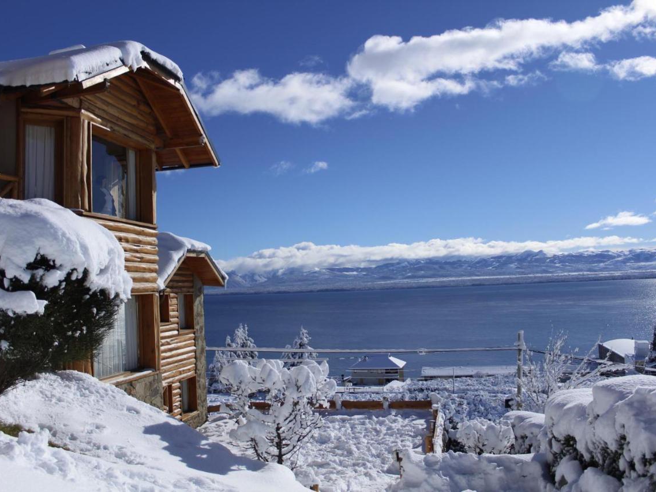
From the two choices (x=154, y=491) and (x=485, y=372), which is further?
(x=485, y=372)

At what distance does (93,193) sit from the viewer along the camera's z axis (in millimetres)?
8036

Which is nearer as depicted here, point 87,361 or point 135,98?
point 87,361

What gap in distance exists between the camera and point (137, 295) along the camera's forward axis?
9.18 metres

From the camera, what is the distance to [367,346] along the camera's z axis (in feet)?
249

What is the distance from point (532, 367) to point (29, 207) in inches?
410

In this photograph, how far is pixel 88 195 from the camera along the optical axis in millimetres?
7504

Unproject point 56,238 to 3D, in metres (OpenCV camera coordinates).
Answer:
(-2.21, -0.06, 4.59)

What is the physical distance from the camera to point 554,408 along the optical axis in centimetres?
471

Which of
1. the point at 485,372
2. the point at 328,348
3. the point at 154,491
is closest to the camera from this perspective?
the point at 154,491

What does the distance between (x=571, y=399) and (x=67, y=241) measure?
172 inches

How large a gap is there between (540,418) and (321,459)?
4391 millimetres

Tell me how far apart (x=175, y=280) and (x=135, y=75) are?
4.89m

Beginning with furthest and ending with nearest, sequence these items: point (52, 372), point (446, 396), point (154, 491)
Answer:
1. point (446, 396)
2. point (52, 372)
3. point (154, 491)

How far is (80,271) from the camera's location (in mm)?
4715

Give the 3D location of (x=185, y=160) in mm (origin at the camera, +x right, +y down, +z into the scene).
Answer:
(-2746, -1656, 10846)

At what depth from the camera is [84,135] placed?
7465 millimetres

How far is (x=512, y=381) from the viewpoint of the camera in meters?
36.9

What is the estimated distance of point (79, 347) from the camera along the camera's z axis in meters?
5.10

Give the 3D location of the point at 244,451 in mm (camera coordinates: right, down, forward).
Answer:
(-1428, 3520, 9607)

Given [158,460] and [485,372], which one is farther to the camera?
[485,372]

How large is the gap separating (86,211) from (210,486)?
4.31 meters

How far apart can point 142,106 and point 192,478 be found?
6.48 meters
